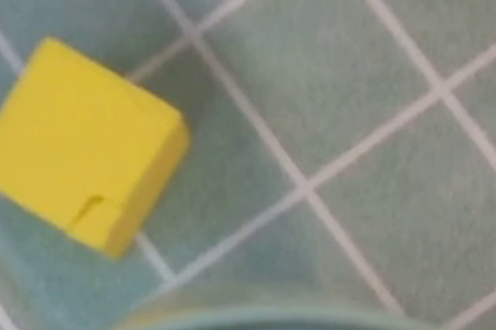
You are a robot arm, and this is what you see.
Operator: What would you say the width of the yellow cube located at <80, 148> is?
Robot: 0.041 m
Operator: Tell me the distance between the camera and the yellow cube located at <80, 148>.
Robot: 0.246 m
